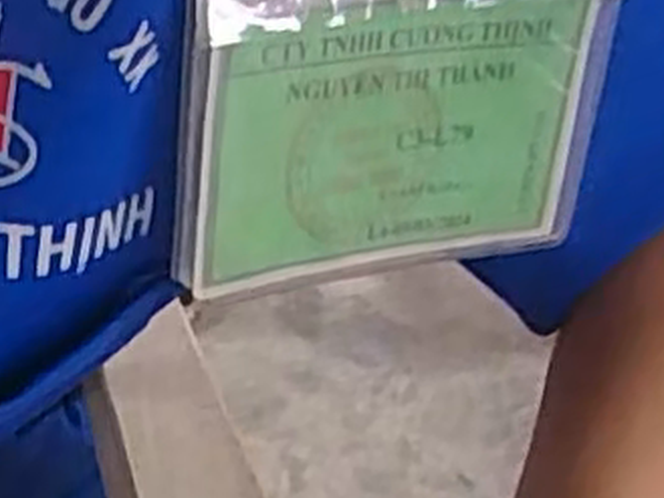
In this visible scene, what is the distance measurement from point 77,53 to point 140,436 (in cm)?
15.0

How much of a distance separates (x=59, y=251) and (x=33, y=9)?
4.3 cm

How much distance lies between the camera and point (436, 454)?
1.823 meters

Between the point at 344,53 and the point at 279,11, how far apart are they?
1.8 centimetres

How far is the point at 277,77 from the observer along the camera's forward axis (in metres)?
0.225

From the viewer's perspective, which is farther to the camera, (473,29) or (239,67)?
(473,29)

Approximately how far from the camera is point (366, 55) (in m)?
0.236

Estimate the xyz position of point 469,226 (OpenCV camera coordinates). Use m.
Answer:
(0.029, -0.005, 0.267)

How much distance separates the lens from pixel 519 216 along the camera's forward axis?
272 mm

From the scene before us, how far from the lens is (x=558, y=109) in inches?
10.45

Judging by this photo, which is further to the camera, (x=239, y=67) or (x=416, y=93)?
(x=416, y=93)

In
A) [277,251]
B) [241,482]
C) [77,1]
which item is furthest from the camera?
[241,482]

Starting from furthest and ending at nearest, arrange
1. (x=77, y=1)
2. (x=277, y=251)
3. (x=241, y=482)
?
(x=241, y=482)
(x=277, y=251)
(x=77, y=1)

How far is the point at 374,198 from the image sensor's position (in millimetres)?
251

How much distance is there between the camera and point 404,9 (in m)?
0.236

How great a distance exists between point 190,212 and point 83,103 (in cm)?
3.1

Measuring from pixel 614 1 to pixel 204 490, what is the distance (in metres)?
0.154

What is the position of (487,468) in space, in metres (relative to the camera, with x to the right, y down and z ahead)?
(0.226, 0.321, 1.768)

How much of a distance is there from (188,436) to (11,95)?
148 millimetres

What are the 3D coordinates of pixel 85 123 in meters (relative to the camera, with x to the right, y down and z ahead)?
(-0.043, -0.022, 0.209)

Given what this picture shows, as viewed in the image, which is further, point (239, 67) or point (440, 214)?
point (440, 214)

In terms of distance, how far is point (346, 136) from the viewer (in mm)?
241

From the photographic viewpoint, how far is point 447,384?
1.974 m
